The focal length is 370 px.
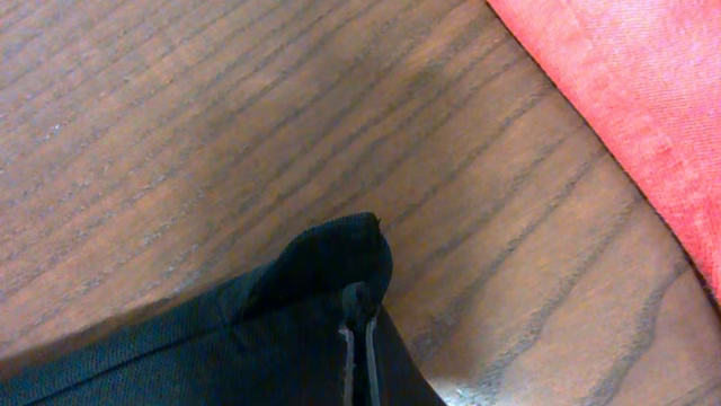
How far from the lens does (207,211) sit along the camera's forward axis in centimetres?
10.2

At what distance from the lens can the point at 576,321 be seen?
97 mm

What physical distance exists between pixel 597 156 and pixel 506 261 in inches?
1.52

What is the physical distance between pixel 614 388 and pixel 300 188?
0.099 metres

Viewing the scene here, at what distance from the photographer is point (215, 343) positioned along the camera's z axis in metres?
0.101

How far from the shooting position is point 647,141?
3.60 inches

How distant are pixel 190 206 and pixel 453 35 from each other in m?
0.089

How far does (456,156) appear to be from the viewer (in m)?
0.101

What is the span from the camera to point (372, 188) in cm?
10.1

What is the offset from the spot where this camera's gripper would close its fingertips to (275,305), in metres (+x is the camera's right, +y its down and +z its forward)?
(-0.022, -0.006, 0.006)

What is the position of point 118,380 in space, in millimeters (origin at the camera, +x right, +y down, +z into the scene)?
(-67, 50, 101)

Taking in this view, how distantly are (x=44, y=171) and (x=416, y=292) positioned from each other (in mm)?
112

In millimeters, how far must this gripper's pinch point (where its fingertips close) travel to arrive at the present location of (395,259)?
22

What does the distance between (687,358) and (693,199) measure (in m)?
0.042

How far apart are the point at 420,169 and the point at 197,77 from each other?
69 millimetres

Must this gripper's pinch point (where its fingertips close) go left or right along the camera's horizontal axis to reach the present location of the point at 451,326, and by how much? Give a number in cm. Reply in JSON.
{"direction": "right", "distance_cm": 2.6}

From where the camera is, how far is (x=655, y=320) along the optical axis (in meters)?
0.096

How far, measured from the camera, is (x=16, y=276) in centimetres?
10.3

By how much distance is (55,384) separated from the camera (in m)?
0.101

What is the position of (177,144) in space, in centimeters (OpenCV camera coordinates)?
(-5.1, -1.6, 10.4)

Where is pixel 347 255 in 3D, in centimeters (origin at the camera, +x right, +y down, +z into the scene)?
(-0.3, 1.5, 9.9)
